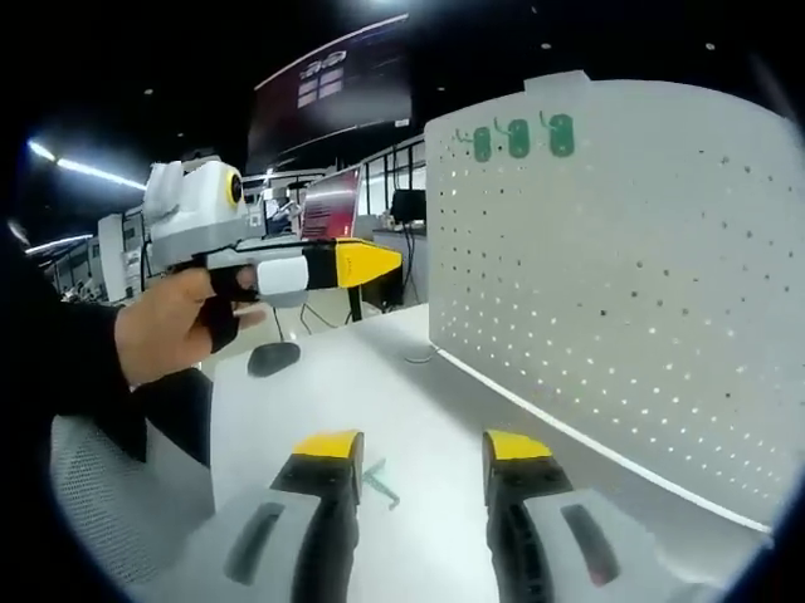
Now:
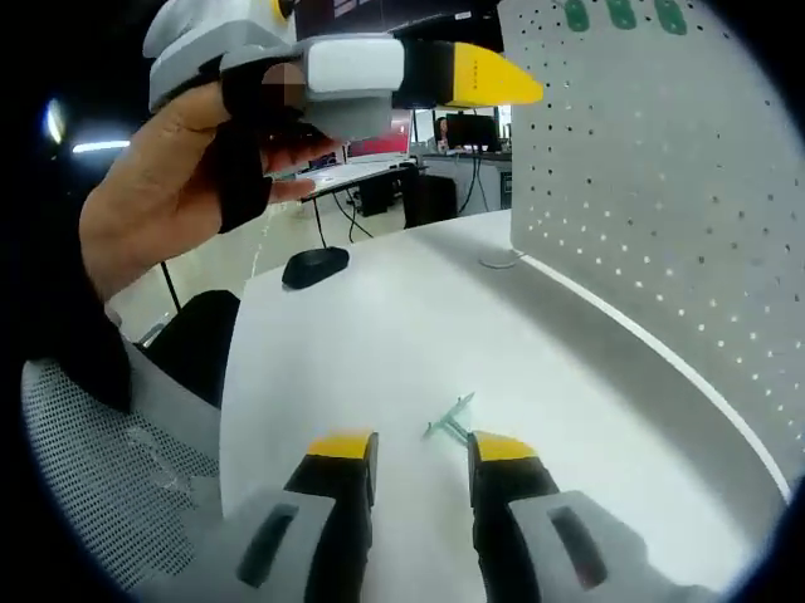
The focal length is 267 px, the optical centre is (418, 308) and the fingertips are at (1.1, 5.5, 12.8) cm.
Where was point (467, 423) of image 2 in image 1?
[384, 480]
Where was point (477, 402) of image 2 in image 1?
[390, 465]
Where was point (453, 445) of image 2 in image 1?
[374, 492]
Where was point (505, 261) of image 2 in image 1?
[423, 356]
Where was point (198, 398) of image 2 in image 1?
[190, 457]
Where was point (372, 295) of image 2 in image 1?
[319, 383]
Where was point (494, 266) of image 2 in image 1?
[415, 361]
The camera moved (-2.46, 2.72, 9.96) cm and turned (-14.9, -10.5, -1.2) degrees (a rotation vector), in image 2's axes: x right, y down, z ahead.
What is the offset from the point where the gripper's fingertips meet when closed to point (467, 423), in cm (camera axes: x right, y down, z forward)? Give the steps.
In image 1: (384, 480)
Lens distortion: too large to triangulate
Depth ≈ 16.1 cm
Right of the camera ≈ 3.2 cm
Down from the camera ≈ 7.6 cm
Offset = (right, down, depth) - fingertips = (3.2, 7.6, 16.1) - (1.1, 5.5, 12.8) = (2.1, 2.1, 3.3) cm
Between the fingers? no
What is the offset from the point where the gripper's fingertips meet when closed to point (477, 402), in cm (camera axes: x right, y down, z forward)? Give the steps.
In image 1: (390, 465)
Lens distortion: too large to triangulate
Depth ≈ 17.4 cm
Right of the camera ≈ 4.1 cm
Down from the camera ≈ 6.6 cm
Offset = (right, down, depth) - fingertips = (4.1, 6.6, 17.4) - (1.1, 5.5, 12.8) = (3.0, 1.1, 4.6) cm
Between the fingers? no
